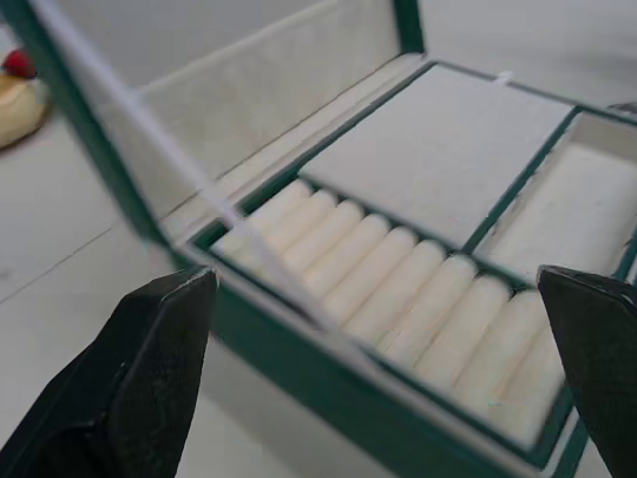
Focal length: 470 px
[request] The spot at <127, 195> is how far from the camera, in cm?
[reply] Measured from the camera, the spot at <127, 195> is 19.0 cm away.
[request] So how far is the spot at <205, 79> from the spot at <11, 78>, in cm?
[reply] The direct distance between the spot at <205, 79> and the spot at <11, 78> works out to 28.0 cm.
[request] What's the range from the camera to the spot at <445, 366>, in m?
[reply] The z-distance from the camera to the spot at <445, 366> is 0.163 m.
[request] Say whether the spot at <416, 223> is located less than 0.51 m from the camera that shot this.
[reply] Yes
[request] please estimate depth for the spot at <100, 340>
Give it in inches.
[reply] From where the picture was taken, the spot at <100, 340> is about 2.7 in away.
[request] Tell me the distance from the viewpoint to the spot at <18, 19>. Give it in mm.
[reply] The spot at <18, 19> has a depth from the camera of 149 mm.
